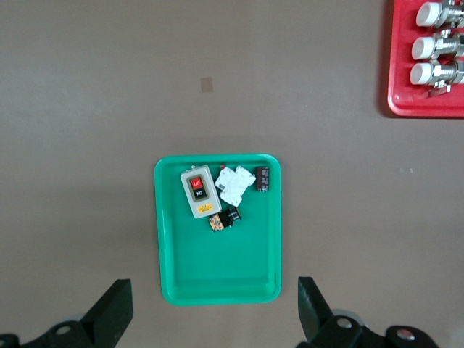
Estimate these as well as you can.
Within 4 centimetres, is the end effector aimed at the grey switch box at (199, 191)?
No
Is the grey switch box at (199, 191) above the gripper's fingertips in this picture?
Yes.
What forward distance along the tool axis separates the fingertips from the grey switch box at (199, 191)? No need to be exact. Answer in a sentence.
The along-axis distance from the fingertips to the grey switch box at (199, 191) works out to 40 centimetres.
